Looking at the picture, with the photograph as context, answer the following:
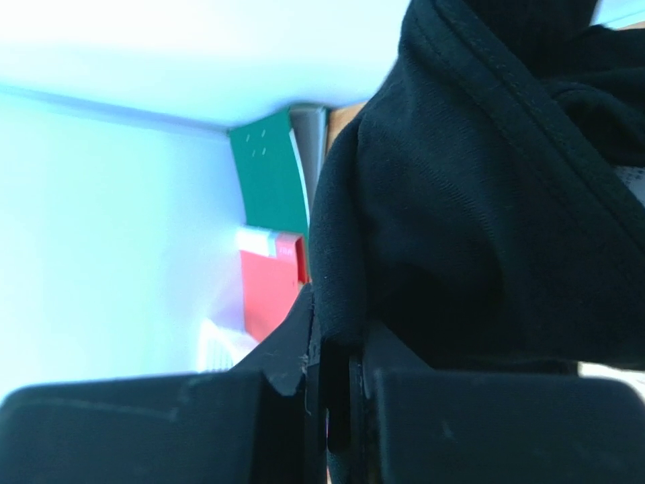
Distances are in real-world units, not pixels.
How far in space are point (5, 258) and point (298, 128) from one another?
1.919 feet

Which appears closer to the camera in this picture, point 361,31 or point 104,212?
point 361,31

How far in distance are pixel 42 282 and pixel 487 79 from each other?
0.937m

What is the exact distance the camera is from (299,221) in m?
0.755

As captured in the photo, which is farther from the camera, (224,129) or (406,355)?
(224,129)

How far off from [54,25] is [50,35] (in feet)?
0.149

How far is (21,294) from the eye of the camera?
822mm

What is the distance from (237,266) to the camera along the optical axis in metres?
1.026

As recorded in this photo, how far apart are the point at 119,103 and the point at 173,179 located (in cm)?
17.6

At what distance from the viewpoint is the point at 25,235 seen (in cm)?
81.9

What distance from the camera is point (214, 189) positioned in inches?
38.70

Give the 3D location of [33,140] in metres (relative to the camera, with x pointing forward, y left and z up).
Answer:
(0.814, 0.529, 0.187)

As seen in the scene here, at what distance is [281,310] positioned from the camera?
835mm

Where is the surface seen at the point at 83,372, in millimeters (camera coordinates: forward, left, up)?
(883, 476, -260)

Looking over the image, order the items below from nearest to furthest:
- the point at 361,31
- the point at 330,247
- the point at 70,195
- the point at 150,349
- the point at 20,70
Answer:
the point at 330,247
the point at 361,31
the point at 20,70
the point at 70,195
the point at 150,349

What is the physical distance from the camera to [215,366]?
99.0 cm

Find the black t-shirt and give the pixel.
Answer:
(483, 202)

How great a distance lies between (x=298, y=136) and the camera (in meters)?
0.718
